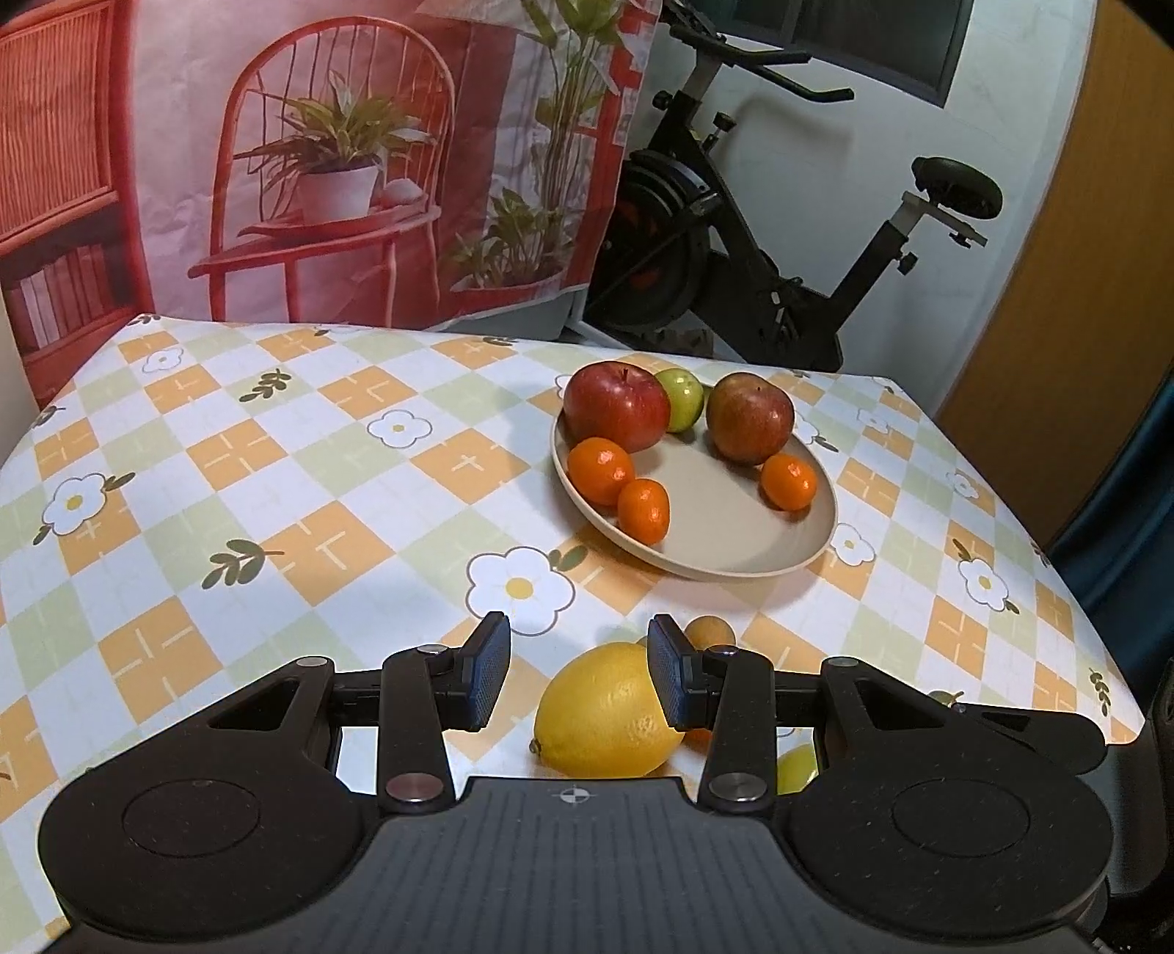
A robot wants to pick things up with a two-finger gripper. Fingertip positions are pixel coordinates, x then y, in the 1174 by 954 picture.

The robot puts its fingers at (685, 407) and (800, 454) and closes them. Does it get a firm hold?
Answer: Yes

